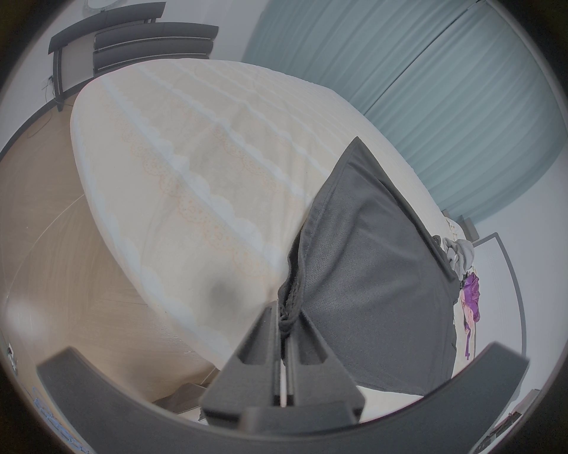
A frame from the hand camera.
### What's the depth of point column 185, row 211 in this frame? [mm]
101 millimeters

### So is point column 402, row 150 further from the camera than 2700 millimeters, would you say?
no

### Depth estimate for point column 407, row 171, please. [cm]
67.6 centimeters

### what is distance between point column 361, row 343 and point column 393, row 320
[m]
0.067 meters

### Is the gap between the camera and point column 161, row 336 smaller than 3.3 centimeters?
no

